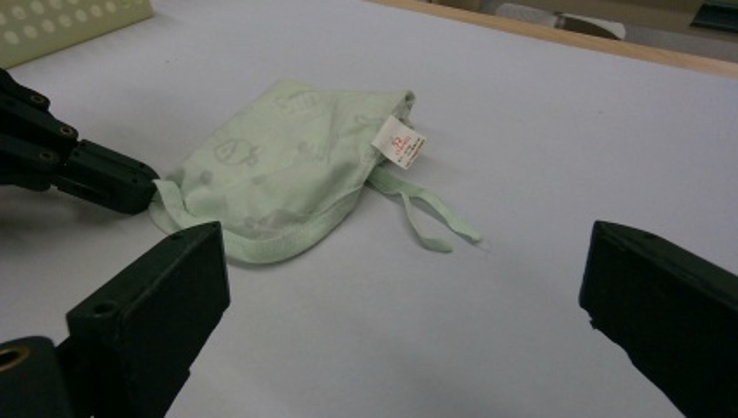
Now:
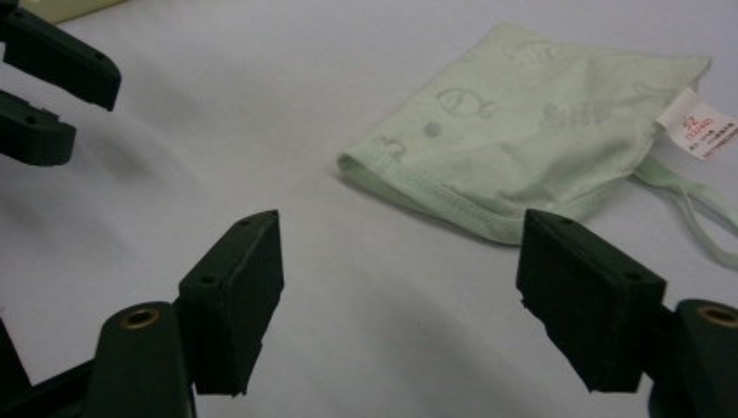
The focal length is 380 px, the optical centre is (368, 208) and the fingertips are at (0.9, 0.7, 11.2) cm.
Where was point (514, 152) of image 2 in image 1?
[272, 186]
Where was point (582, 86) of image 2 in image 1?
[328, 123]
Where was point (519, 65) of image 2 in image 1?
[289, 112]
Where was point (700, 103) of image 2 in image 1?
[402, 125]
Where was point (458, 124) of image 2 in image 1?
[228, 170]
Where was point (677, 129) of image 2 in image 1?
[389, 148]
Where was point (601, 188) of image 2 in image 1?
[338, 204]
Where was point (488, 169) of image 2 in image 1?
[245, 203]
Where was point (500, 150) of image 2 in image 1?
[260, 186]
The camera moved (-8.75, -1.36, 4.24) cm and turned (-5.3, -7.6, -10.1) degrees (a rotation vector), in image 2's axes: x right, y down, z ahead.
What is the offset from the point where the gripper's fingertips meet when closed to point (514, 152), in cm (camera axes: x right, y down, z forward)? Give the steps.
Same point in image 1: (272, 186)
Lens distortion: small
With the camera's turn undone = (272, 186) rotated by (5.3, 7.6, 10.1) degrees = (331, 140)
Disparity in x = 331 - 514 = -183 px
Pixels from centre = 331 - 368 = -37 px
Depth = (focal length * move right - pixels from centre * move ahead) / disparity = (380 * (-8.75) - (-37) * 4.24) / (-183) = (-3325 - (-156.88)) / (-183) = -3168.12 / (-183) = 17.3 cm
Right of the camera = (x - centre x) * depth / focal length = (514 - 368) * 17.3 / 380 = 6.6 cm
Down from the camera = (y - centre y) * depth / focal length = (152 - 208) * 17.3 / 380 = -2.5 cm
From the fingertips = (right, down, depth) - fingertips = (6.6, -2.5, 17.3) - (0.9, 0.7, 11.2) = (5.7, -3.2, 6.1) cm
Is that point where the fingertips would close? no
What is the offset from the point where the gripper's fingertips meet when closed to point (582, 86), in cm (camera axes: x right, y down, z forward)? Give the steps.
Same point in image 1: (328, 123)
Lens distortion: small
With the camera's turn undone = (328, 123) rotated by (5.3, 7.6, 10.1) degrees = (397, 84)
Disparity in x = 397 - 582 = -185 px
Pixels from centre = 397 - 368 = 29 px
Depth = (focal length * move right - pixels from centre * move ahead) / disparity = (380 * (-8.75) - 29 * 4.24) / (-185) = (-3325 - 122.96) / (-185) = -3447.96 / (-185) = 18.6 cm
Right of the camera ~ 10.6 cm
Down from the camera ~ -6.1 cm
From the fingertips = (right, down, depth) - fingertips = (10.6, -6.1, 18.6) - (0.9, 0.7, 11.2) = (9.7, -6.8, 7.4) cm
Is that point where the fingertips would close? no
